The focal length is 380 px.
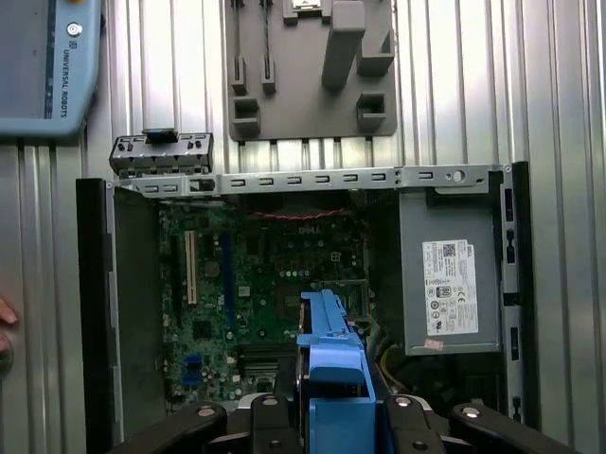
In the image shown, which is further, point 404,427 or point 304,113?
point 304,113

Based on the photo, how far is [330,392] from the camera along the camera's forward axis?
4.98 inches

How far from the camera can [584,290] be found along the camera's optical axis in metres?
0.469

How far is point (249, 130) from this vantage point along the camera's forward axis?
45.1 cm

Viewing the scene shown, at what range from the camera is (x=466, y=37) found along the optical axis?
473mm

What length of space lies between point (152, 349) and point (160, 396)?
6.7cm

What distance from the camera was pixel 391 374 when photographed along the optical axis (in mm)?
460

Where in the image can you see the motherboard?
(255, 302)

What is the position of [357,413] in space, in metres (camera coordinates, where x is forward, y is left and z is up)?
(0.119, -0.017, -0.058)

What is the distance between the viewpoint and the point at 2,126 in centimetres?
43.5

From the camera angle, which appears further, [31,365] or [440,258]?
[31,365]

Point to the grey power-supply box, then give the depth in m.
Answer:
[450, 284], 0.309 m

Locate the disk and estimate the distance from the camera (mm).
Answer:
(332, 359), 127 mm

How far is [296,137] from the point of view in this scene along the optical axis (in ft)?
1.524

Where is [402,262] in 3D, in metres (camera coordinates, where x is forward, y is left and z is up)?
(0.310, -0.083, -0.025)

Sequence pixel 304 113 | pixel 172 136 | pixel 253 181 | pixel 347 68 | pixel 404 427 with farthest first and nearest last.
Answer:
pixel 304 113 > pixel 347 68 > pixel 172 136 > pixel 253 181 > pixel 404 427

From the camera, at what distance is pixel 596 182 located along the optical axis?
1.543ft

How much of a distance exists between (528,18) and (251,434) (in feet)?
1.915

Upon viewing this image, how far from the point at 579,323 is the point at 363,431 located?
48.5cm

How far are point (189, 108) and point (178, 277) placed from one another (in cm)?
21.2
